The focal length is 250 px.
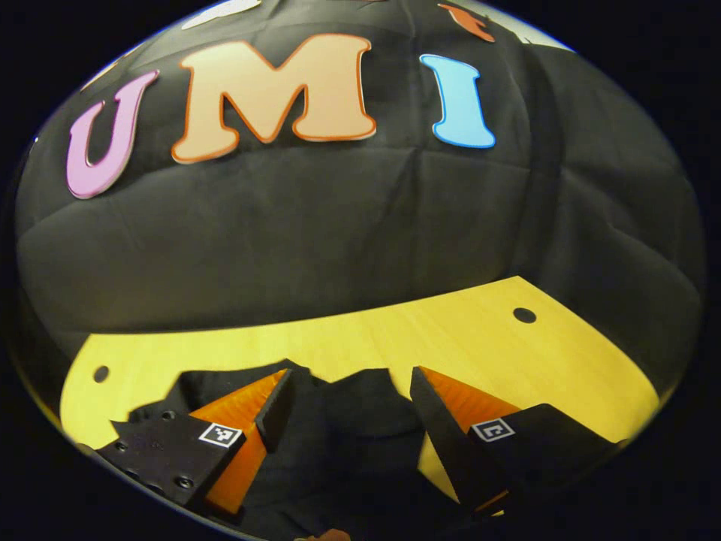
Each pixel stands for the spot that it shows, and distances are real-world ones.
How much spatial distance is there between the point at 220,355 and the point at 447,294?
52.8 centimetres

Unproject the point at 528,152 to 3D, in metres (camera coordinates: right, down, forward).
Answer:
(0.420, -0.332, 0.408)

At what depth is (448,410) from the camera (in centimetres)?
9.0

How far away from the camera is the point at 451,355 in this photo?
0.401m

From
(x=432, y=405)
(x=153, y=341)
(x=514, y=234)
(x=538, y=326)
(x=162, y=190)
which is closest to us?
(x=432, y=405)

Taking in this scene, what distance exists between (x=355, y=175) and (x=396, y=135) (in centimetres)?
11.1

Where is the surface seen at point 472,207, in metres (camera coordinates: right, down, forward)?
(0.241, -0.153, 0.458)

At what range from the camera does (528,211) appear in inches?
19.85

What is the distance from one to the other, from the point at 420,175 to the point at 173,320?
0.580 meters

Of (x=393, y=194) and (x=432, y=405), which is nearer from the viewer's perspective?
(x=432, y=405)

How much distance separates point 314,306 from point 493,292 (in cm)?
47.2

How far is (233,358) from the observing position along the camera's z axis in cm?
34.2

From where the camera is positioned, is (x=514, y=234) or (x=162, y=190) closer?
(x=162, y=190)

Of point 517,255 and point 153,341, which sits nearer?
point 153,341

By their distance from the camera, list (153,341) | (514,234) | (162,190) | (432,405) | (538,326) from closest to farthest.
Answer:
(432,405) → (162,190) → (153,341) → (538,326) → (514,234)

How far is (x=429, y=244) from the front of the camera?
0.478m

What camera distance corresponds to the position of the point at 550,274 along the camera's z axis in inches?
22.03

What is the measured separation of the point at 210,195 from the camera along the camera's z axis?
309 millimetres

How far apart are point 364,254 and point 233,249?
0.239 m

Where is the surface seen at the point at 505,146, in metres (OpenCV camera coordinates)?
(0.332, -0.316, 0.394)

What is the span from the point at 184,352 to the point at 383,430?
1.204ft

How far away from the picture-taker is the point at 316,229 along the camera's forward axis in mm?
391

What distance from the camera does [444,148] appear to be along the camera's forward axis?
37.2 centimetres
